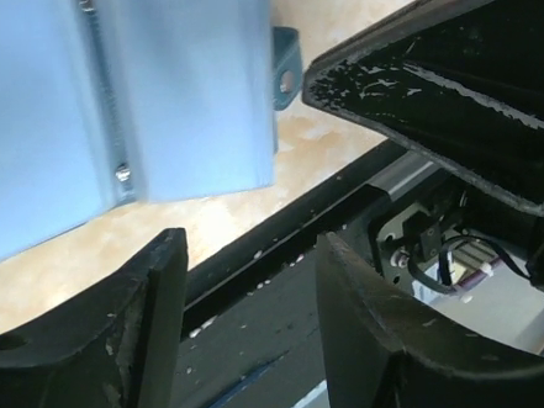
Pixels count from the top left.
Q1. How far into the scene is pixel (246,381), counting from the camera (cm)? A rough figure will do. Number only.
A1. 34

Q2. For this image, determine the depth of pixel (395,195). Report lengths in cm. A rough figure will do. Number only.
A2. 35

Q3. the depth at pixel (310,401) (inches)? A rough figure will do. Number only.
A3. 15

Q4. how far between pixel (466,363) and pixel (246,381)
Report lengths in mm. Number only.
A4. 296

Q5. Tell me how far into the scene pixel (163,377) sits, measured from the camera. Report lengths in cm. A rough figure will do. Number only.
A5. 11

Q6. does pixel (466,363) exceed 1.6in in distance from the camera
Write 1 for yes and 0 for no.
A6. 1

